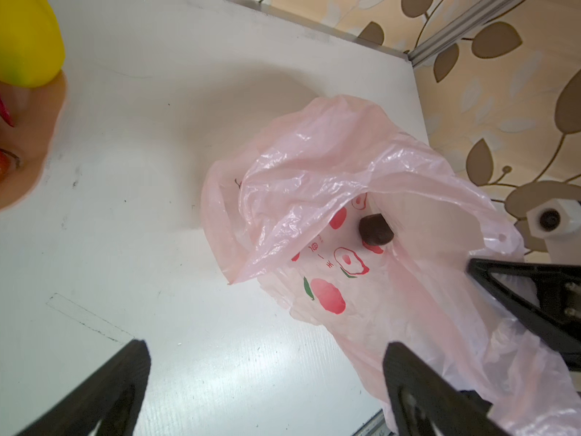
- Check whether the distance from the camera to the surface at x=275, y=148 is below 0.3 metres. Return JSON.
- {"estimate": true}
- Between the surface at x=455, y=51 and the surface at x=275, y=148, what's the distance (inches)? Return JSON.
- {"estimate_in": 28.9}
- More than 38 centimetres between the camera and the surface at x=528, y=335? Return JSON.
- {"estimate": false}
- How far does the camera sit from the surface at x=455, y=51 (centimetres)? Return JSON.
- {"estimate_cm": 69.6}
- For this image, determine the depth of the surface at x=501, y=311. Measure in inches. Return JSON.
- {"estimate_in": 8.9}
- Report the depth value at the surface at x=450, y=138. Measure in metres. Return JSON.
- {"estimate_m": 0.731}
